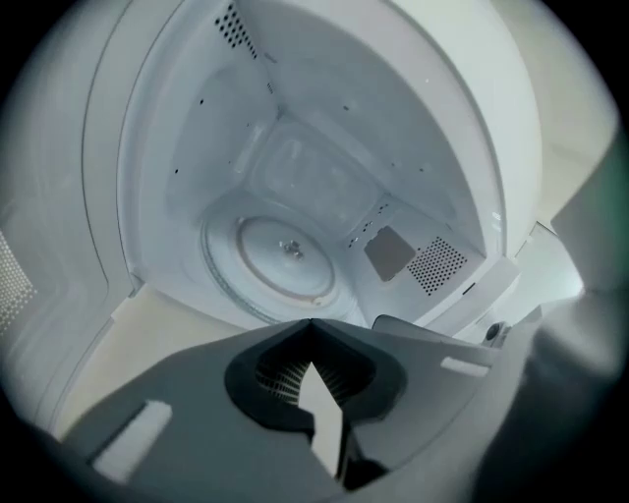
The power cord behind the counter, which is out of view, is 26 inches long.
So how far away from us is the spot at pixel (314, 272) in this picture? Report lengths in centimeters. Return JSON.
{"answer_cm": 23.6}
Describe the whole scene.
A wide-angle wrist or gripper camera looks into a white appliance interior with a round glass plate on its floor and perforated patches on its walls. Part of a dark grey gripper fills the bottom of the view, and the corners of the image are black.
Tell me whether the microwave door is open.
Yes, it's open.
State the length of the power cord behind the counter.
The power cord is 26 inches long.
